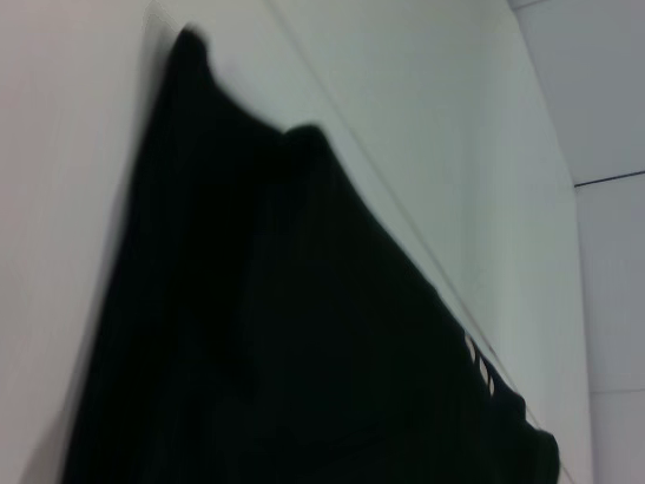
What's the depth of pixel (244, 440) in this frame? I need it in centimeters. 27.7 cm.
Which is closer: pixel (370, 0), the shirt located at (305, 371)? The shirt located at (305, 371).
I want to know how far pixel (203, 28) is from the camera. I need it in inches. 12.4 in.
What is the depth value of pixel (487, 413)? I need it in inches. 21.7 in.
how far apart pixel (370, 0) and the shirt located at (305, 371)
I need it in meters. 0.294 m.
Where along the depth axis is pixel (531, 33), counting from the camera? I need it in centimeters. 102.2 cm.
